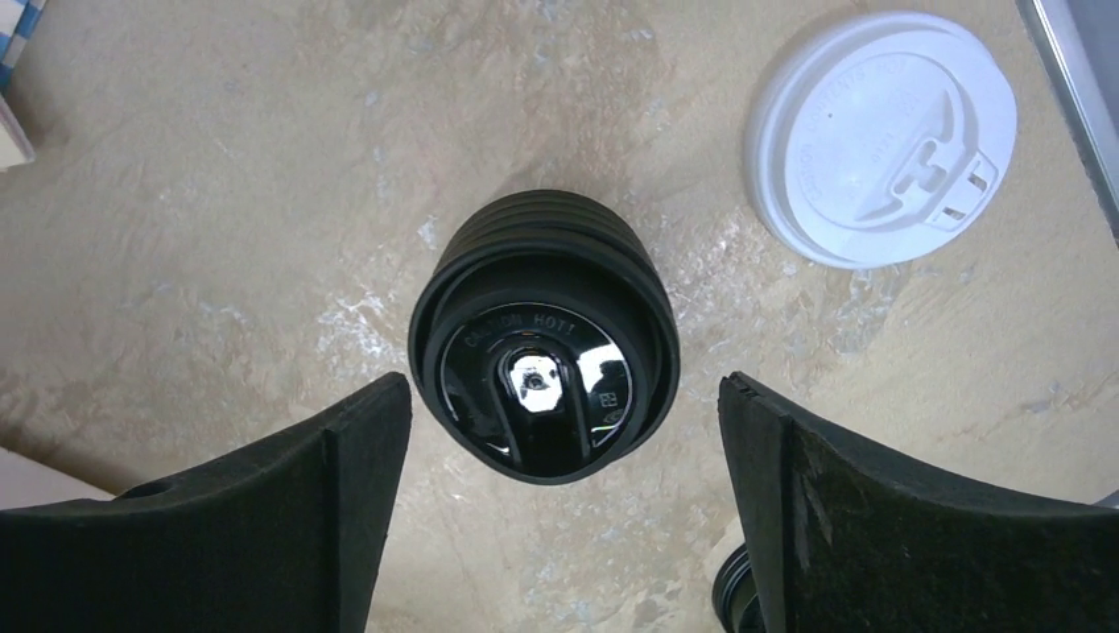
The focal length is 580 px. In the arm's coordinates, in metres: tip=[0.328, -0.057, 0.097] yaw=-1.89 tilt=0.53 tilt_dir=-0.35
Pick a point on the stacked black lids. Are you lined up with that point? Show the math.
Stacked black lids: pixel (541, 358)
Spot straight below the gripper: (563, 361)
Gap right in the picture ≈ -0.007 m
Gap up in the picture ≈ 0.001 m
Picture right, in the arm's axes = (cos(yaw), sin(yaw)) = (cos(-1.89), sin(-1.89)) = (-0.314, -0.949)
Picture up, in the arm's axes = (-sin(yaw), cos(yaw)) = (0.949, -0.314)
Move = gap right * picture right + gap up * picture up = -0.007 * (-0.314, -0.949) + 0.001 * (0.949, -0.314) = (0.003, 0.006) m
New position = tip + move = (0.328, -0.057) + (0.003, 0.006) = (0.331, -0.051) m
Distance to move = sqrt(0.003^2 + 0.006^2) = 0.007 m
Lined up (within 0.02 m)? 0.007 < 0.02, so yes
